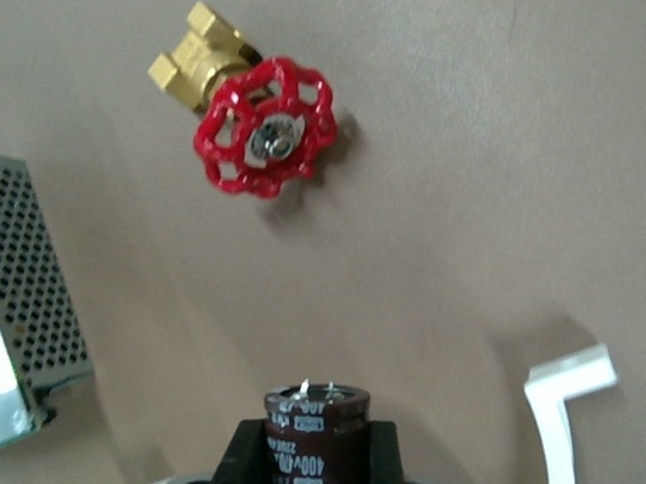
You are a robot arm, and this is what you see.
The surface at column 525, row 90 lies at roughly 18 cm from the camera.
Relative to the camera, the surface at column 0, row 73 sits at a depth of 27 cm.
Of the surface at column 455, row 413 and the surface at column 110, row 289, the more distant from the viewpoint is the surface at column 110, row 289.
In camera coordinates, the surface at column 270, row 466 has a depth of 14 cm.
